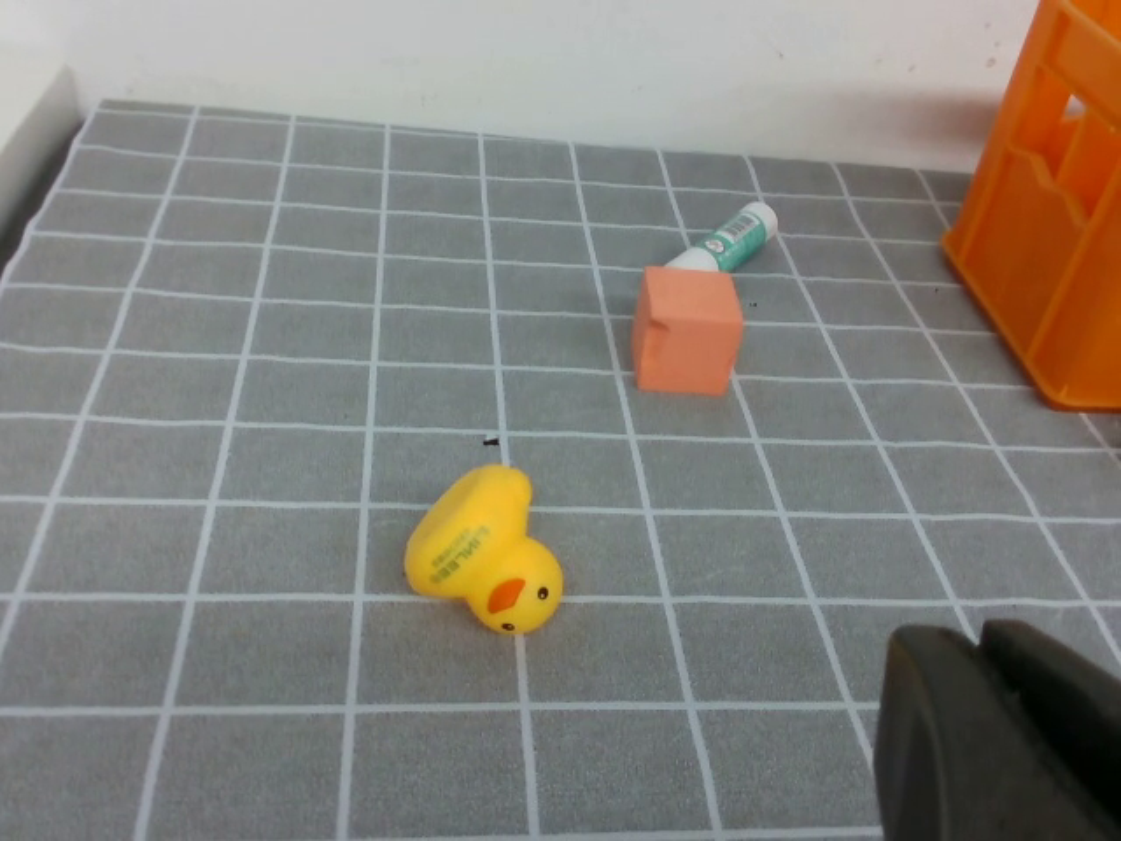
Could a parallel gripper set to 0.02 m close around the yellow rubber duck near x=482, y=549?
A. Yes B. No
B

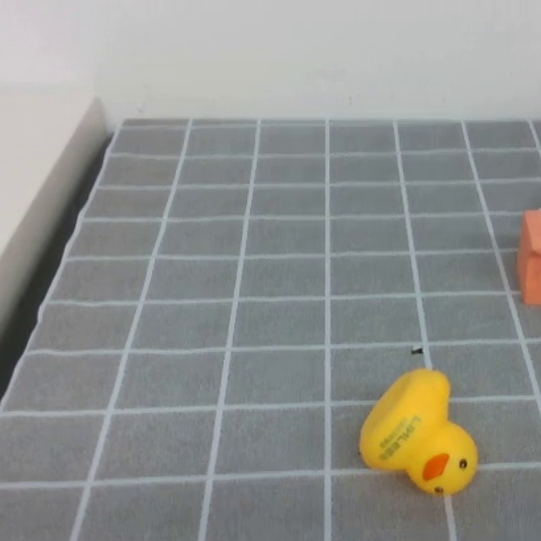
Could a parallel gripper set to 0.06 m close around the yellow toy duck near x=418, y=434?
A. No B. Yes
B

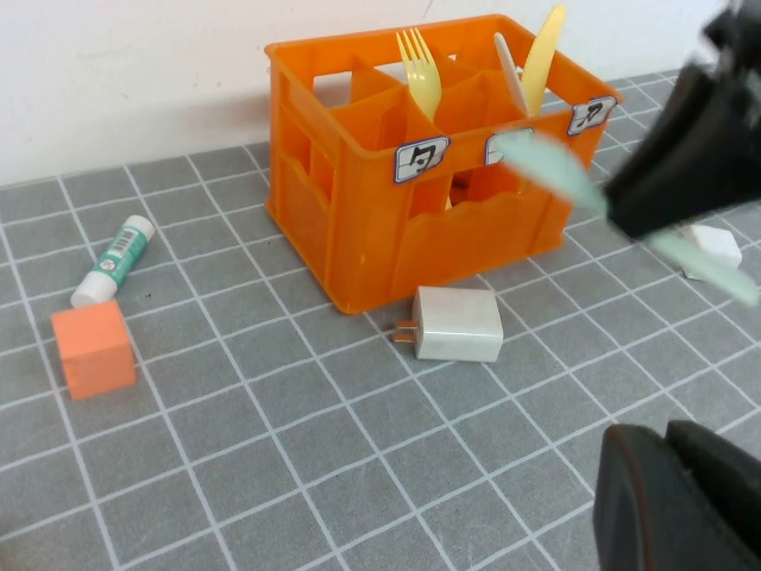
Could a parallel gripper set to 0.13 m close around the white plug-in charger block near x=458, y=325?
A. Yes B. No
A

